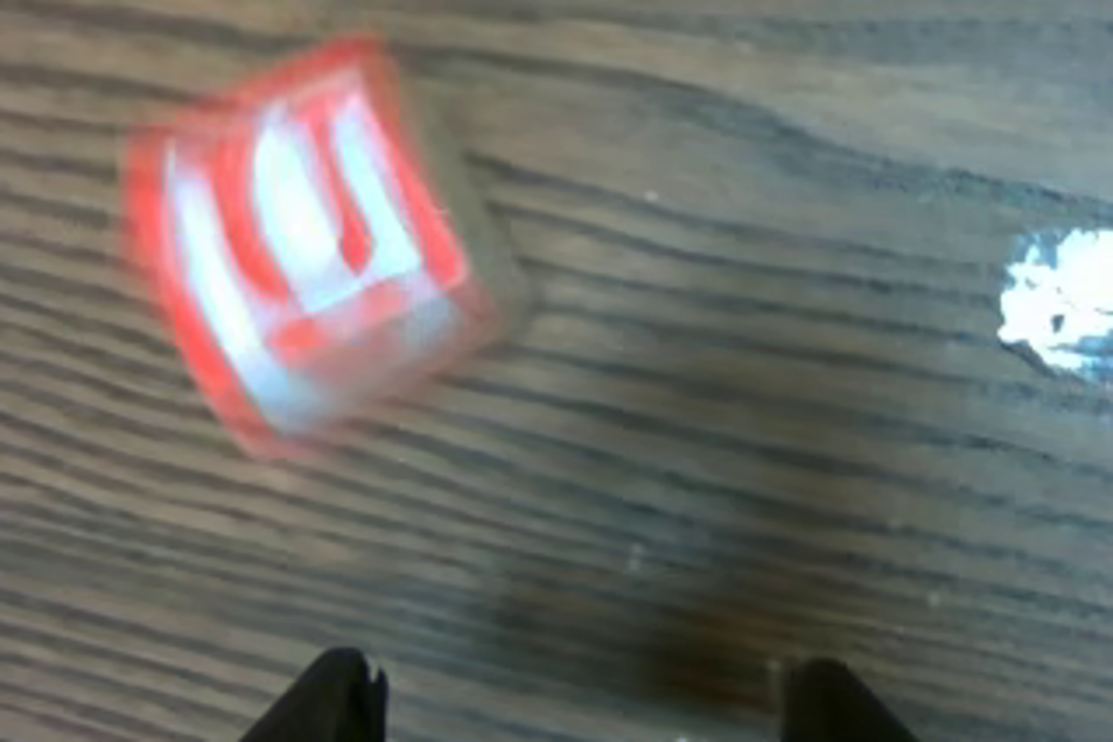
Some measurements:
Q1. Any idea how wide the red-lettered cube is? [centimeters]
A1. 4 cm

